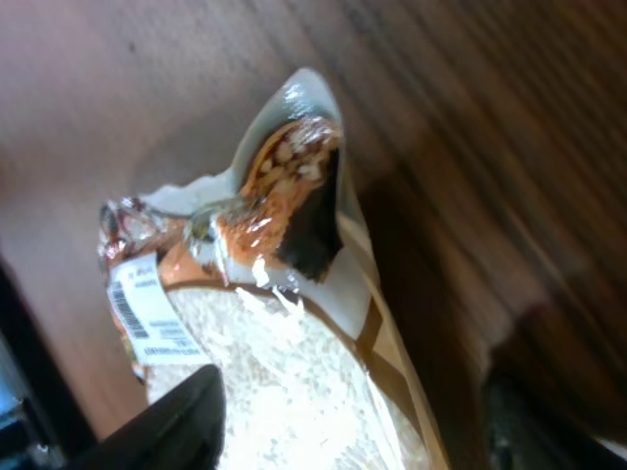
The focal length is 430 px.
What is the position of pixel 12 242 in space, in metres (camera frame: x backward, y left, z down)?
(-0.303, 0.202, 0.005)

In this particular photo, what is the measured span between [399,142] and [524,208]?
1.21 inches

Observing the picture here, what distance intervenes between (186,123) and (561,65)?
11.3cm

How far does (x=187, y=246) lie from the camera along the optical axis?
4.55 inches

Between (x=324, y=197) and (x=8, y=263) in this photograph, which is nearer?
(x=324, y=197)

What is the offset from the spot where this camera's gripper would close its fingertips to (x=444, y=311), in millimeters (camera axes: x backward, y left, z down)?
(-4, -23, -16)

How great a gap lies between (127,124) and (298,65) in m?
0.09

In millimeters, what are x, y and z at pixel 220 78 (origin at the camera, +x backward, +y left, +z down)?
(-127, 27, -46)

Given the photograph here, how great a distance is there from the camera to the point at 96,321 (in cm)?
24.5

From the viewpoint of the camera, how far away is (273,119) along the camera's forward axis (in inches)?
3.97

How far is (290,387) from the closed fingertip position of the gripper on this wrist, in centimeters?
1.9

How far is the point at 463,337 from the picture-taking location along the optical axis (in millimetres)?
97

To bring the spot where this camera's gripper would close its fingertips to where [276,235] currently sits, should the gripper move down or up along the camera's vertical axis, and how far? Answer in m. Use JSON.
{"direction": "up", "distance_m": 0.034}

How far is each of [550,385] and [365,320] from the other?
42 millimetres

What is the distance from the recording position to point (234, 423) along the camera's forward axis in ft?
0.40

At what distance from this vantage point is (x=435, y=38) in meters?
0.08

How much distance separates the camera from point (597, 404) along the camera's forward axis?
80 millimetres

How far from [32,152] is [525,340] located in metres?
0.25

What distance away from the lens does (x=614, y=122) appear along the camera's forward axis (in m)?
0.07

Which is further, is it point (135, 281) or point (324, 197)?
point (135, 281)

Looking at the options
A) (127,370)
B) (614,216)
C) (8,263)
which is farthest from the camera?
(8,263)

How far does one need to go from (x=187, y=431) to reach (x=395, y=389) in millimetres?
42

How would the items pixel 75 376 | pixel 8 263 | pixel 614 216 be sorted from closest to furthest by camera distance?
pixel 614 216 → pixel 75 376 → pixel 8 263

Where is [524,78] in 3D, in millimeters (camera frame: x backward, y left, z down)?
(-74, -39, -29)

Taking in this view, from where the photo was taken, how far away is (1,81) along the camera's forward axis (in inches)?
9.31

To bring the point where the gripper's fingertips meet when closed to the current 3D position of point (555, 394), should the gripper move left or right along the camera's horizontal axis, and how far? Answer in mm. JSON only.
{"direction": "right", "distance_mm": 43}
